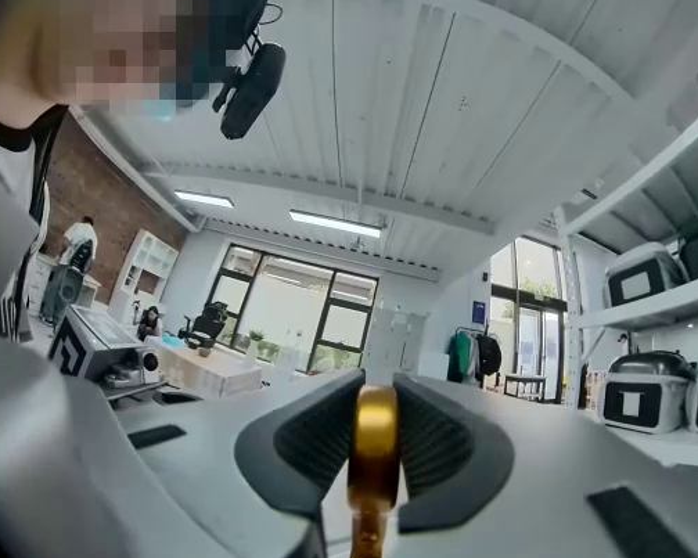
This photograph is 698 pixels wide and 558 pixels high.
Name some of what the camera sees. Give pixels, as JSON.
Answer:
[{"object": "hanger", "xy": [373, 453]}]

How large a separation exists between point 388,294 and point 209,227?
3.907 m

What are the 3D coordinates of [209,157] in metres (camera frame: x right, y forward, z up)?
(-1.842, 2.249, 1.510)

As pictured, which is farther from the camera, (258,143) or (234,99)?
(258,143)

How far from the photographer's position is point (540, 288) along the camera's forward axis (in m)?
3.237

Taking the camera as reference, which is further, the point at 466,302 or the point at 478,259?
the point at 466,302

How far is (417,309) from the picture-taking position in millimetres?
3411

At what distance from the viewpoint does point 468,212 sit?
6.787ft

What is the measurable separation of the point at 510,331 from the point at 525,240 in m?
2.142

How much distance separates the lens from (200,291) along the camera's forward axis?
3790 millimetres

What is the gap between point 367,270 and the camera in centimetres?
389.2

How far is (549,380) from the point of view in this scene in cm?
259.6

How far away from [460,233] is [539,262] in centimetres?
282.9

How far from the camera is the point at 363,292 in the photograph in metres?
3.868

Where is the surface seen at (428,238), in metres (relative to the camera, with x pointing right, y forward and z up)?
(1.131, 2.796, 0.574)

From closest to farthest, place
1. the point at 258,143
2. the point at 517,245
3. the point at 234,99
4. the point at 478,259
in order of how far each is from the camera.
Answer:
1. the point at 234,99
2. the point at 258,143
3. the point at 478,259
4. the point at 517,245

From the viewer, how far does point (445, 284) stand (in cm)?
342.4

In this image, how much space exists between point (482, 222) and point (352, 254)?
2275 millimetres
